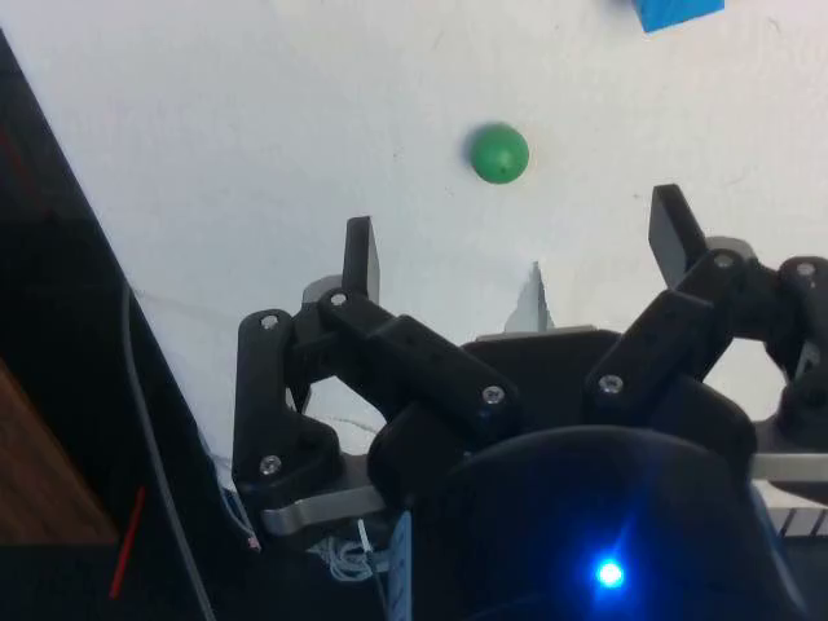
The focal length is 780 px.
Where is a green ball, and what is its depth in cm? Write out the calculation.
Location: (498, 154)
Endpoints: (476, 173), (518, 131)
Apparent span = sqrt((518 - 476)^2 + (173 - 131)^2) = 59 px
Physical span ≈ 4.3 cm
Distance from the camera = focal length * physical span / apparent span = 780 * 4.3 / 59 = 56.8 cm
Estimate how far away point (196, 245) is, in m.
0.69
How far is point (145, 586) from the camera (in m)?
1.11
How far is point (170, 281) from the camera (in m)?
0.73
